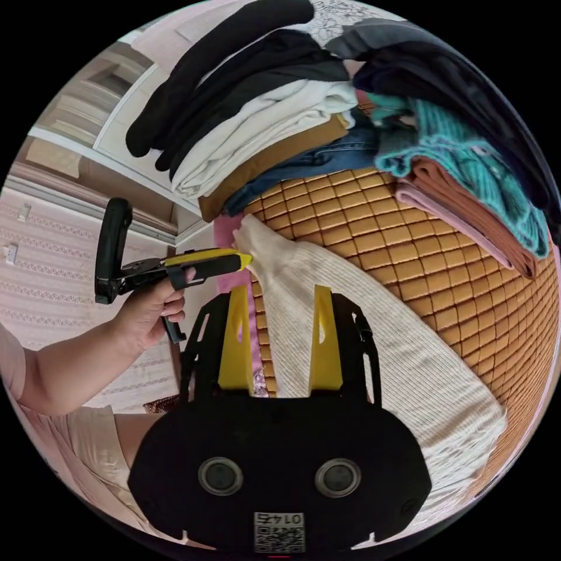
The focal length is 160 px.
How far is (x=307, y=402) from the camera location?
47mm

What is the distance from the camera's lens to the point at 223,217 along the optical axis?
1.018 feet

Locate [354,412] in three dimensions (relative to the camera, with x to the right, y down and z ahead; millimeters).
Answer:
(25, 43, 43)

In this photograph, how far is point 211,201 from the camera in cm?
26.8

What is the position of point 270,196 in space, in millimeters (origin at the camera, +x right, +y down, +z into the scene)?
(-22, -172, 285)

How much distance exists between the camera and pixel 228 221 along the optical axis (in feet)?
1.006

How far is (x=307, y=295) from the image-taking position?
0.225 m

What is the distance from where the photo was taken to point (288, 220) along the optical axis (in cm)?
26.9

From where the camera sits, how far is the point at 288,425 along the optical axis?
0.040 m

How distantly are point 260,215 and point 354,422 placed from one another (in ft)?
1.027

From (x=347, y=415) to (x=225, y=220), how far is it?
1.144 feet

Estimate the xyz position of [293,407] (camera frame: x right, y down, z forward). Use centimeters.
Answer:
(0.4, 4.0, 4.6)

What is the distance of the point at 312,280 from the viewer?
22.8cm

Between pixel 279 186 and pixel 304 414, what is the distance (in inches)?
13.03

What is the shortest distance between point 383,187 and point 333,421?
0.294 meters

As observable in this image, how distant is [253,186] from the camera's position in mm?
243

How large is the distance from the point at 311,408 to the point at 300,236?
245 millimetres
